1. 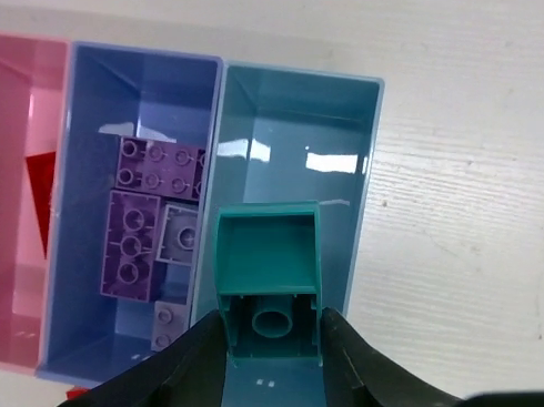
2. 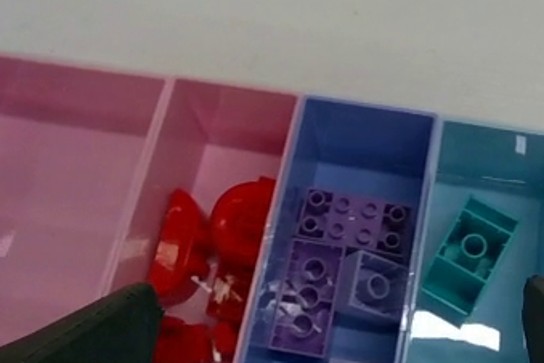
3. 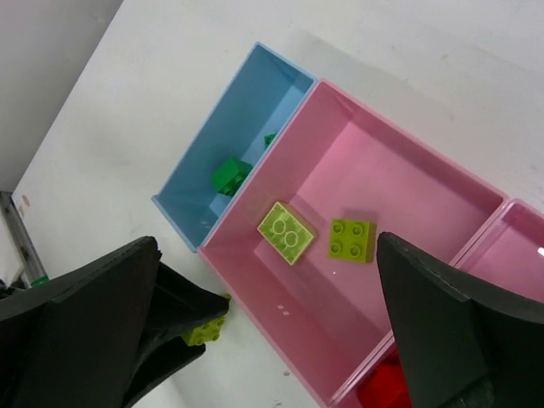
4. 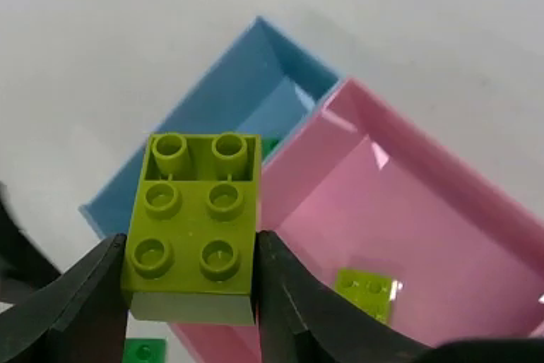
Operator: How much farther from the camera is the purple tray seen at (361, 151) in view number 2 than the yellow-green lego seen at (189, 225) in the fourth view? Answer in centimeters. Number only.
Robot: 25
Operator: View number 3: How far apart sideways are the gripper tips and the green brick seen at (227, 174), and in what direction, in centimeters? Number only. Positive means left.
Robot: 4
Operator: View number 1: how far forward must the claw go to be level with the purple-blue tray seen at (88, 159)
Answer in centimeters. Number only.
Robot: 11
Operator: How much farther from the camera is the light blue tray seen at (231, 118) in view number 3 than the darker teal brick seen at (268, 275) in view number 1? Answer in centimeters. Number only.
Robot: 21
